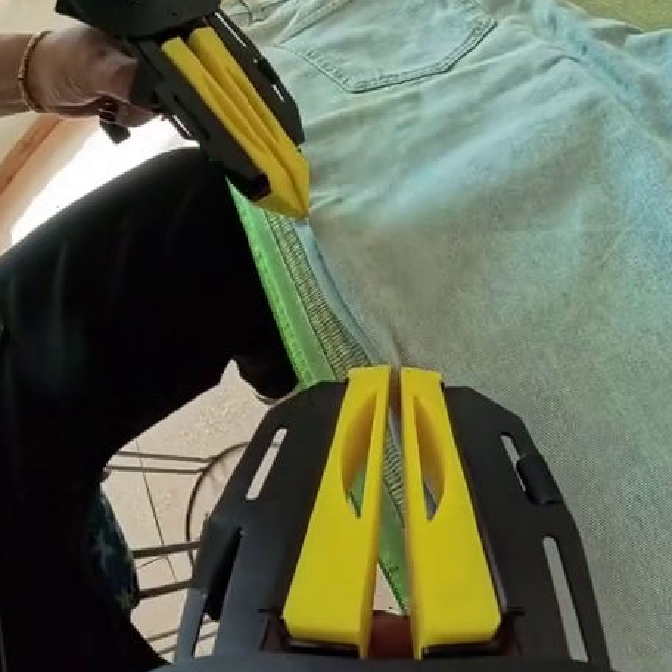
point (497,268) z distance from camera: 207 millimeters
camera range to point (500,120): 237 millimeters
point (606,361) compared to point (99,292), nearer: point (606,361)
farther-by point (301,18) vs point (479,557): 301 millimeters
